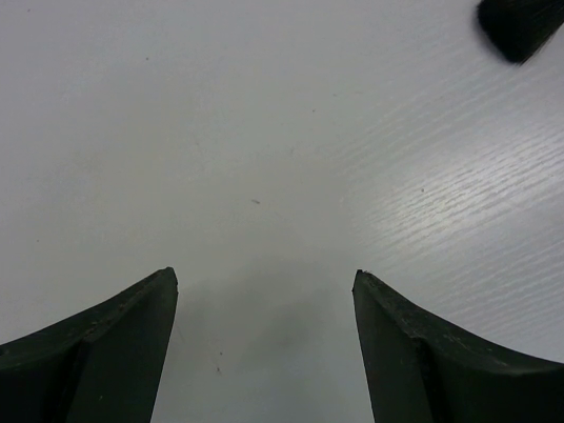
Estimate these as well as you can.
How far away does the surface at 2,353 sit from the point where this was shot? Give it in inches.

about 2.9 inches

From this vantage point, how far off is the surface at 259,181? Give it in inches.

about 8.9 inches

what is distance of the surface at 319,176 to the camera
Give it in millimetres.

about 222 millimetres

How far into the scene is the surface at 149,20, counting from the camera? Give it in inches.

about 9.8 inches

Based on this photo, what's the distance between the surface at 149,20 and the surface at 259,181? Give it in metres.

about 0.120 metres

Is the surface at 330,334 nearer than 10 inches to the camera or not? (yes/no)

yes

